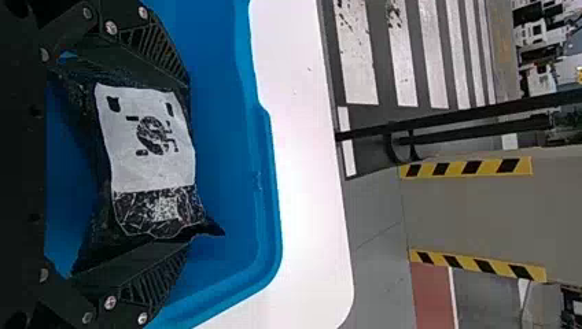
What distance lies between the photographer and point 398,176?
87.16 inches

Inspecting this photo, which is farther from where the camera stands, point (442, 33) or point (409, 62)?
point (442, 33)

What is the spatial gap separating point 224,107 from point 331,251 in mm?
235

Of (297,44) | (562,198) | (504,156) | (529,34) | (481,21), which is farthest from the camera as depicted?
(529,34)

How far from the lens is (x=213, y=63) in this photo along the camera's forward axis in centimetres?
21.4

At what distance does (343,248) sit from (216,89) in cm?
26.6

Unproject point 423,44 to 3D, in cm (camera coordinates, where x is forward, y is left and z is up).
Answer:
(284.8, -123.5, 114.6)

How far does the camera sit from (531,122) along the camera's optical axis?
1.79 m

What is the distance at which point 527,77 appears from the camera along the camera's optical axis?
21.176ft

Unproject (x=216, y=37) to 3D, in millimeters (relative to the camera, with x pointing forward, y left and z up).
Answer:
(211, 56, 90)

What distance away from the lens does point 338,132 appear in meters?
1.70

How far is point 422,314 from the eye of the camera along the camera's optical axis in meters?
2.30

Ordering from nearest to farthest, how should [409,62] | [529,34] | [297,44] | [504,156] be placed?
[297,44], [504,156], [409,62], [529,34]

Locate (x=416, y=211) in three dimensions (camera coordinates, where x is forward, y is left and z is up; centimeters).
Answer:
(215.2, -88.0, -35.2)

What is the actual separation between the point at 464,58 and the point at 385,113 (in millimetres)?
2607

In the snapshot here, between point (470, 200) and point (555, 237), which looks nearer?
point (555, 237)

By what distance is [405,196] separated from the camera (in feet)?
7.21

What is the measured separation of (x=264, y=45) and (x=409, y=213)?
6.991ft

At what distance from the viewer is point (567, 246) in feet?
5.25

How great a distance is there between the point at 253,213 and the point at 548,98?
1217 millimetres

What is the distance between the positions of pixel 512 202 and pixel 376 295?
0.99 meters

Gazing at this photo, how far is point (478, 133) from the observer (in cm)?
209.1

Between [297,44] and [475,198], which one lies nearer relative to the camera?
[297,44]
